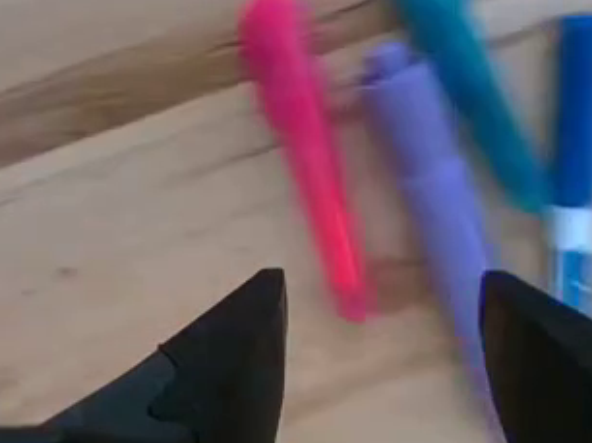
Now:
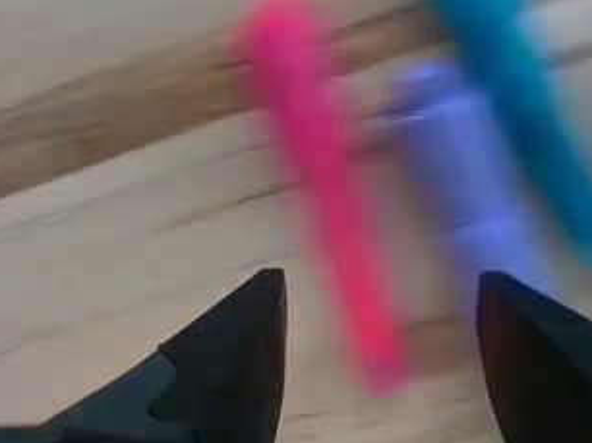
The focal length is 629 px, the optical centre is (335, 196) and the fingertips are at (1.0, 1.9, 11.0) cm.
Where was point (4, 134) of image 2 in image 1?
[30, 103]
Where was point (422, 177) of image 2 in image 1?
[387, 136]
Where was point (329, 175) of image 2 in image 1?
[311, 134]
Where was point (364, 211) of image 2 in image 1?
[338, 165]
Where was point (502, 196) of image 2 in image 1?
[449, 151]
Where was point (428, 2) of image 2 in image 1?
out of view
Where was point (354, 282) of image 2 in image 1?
[330, 226]
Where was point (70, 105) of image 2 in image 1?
[91, 78]
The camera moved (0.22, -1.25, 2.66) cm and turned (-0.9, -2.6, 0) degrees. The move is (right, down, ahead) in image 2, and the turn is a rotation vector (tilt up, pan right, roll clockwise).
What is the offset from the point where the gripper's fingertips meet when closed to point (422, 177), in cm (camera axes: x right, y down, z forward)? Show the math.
Same point in image 1: (387, 136)
Lens distortion: small
With the camera's turn undone = (387, 136) rotated by (0.9, 2.6, 0) degrees = (416, 126)
Shift in y = 126 - 177 = -51 px
Pixels from centre = 126 - 196 = -70 px
Depth = (focal length × move down - pixels from centre × move ahead) / shift = (629 × (-1.25) - (-70) × 2.66) / (-51) = (-786.25 - (-186.2)) / (-51) = -600.05 / (-51) = 11.8 cm
Right of the camera = (x - centre x) × depth / focal length = (422 - 335) × 11.8 / 629 = 1.6 cm
Down from the camera = (y - centre y) × depth / focal length = (177 - 196) × 11.8 / 629 = -0.4 cm
From the fingertips = (right, down, depth) - fingertips = (1.6, -0.4, 11.8) - (1.0, 1.9, 11.0) = (0.6, -2.3, 0.8) cm
Would closing now pinch that exact spot? no
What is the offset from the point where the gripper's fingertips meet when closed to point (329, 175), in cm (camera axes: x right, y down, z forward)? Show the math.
Same point in image 1: (311, 134)
Lens distortion: small
With the camera's turn undone = (311, 134) rotated by (0.9, 2.6, 0) degrees = (340, 124)
Shift in y = 124 - 175 = -51 px
Pixels from centre = 124 - 196 = -72 px
Depth = (focal length × move down - pixels from centre × move ahead) / shift = (629 × (-1.25) - (-72) × 2.66) / (-51) = (-786.25 - (-191.52)) / (-51) = -594.73 / (-51) = 11.7 cm
Right of the camera = (x - centre x) × depth / focal length = (329 - 335) × 11.7 / 629 = -0.1 cm
Down from the camera = (y - centre y) × depth / focal length = (175 - 196) × 11.7 / 629 = -0.4 cm
From the fingertips = (right, down, depth) - fingertips = (-0.1, -0.4, 11.7) - (1.0, 1.9, 11.0) = (-1.1, -2.3, 0.7) cm
Would closing now pinch that exact spot? no
